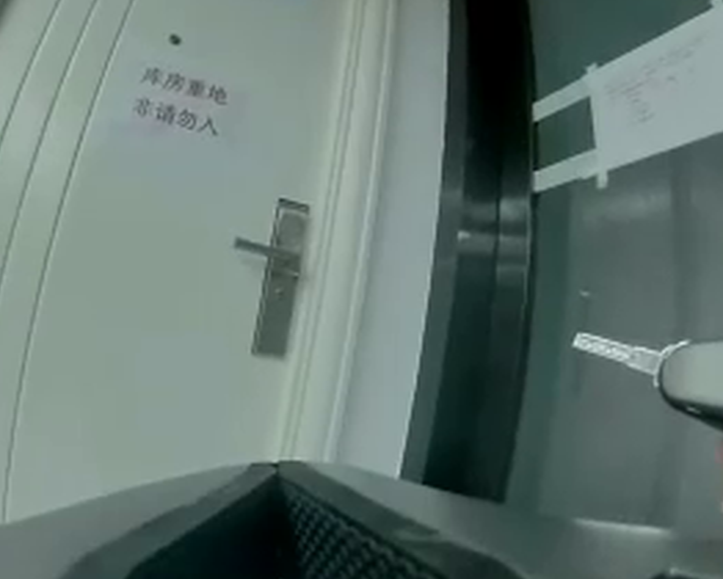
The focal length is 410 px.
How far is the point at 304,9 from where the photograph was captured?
0.92 meters

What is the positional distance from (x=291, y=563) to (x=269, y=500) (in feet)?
0.06

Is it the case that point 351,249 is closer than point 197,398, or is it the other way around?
point 197,398

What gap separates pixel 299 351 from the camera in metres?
0.85

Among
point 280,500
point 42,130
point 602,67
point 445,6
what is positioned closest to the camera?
point 280,500

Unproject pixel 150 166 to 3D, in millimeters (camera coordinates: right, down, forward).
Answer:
(-425, -251, 750)

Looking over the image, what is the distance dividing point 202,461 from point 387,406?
1.344ft

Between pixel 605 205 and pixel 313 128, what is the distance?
2.090 feet

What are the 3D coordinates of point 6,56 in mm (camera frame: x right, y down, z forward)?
(-740, -502, 607)

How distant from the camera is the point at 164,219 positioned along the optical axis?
0.76 meters

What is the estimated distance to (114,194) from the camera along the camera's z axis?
71.7 cm

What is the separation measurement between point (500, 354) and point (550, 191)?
372mm

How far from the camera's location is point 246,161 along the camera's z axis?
33.16 inches

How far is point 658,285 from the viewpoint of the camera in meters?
0.65

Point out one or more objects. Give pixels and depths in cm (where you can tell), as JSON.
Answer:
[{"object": "paper notice", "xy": [177, 100], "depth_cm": 77.9}, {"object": "key", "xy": [625, 357]}, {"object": "lock", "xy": [274, 279], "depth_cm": 84.6}]

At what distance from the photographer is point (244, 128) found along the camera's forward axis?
2.762ft

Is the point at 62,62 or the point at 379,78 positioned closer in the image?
the point at 62,62

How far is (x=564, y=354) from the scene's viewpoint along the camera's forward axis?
0.80 metres
